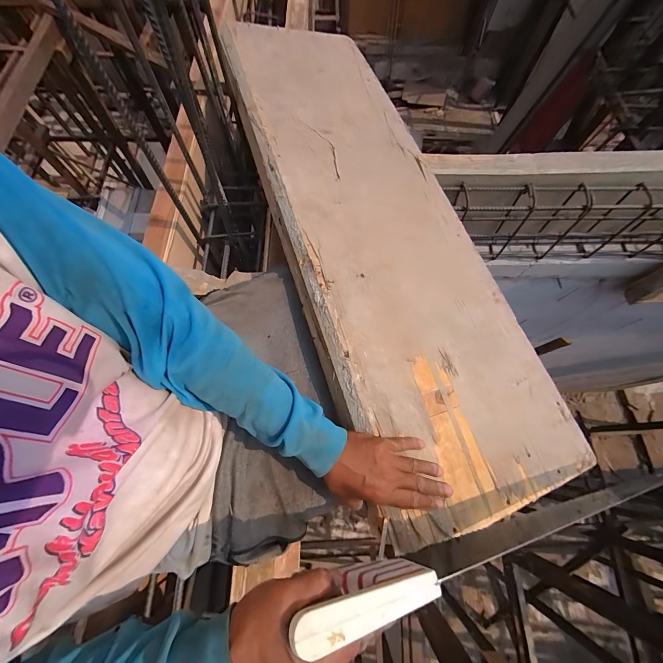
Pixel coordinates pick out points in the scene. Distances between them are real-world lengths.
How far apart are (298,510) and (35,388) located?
0.346m

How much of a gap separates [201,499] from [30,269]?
0.963 ft

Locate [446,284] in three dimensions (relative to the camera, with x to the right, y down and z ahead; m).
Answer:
(0.209, -0.086, 0.539)

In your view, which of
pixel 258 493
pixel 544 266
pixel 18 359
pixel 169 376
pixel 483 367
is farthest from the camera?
pixel 544 266

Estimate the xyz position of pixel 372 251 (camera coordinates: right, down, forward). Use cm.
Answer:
(7.7, -14.9, 54.9)

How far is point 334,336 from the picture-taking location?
1.490ft

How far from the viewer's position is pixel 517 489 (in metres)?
0.419

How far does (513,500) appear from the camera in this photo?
0.410m

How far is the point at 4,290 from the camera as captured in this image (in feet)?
0.608

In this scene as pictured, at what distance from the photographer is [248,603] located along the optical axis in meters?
0.246

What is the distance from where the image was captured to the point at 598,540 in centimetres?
176.1

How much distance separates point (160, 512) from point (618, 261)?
4.649 ft

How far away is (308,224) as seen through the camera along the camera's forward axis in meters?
0.541

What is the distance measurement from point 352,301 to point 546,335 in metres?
1.595

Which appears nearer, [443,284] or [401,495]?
[401,495]

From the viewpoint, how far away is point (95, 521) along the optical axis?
0.797 feet

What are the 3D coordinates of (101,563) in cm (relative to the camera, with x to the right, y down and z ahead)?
(-20.7, 20.9, 26.7)

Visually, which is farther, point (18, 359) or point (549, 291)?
point (549, 291)

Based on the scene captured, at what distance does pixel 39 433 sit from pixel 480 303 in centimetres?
59.4

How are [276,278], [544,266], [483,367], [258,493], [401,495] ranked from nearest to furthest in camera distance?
[401,495] → [258,493] → [483,367] → [276,278] → [544,266]

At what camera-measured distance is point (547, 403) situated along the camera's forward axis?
49.2cm

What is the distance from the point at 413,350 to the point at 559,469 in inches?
10.99

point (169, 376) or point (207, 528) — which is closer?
point (169, 376)
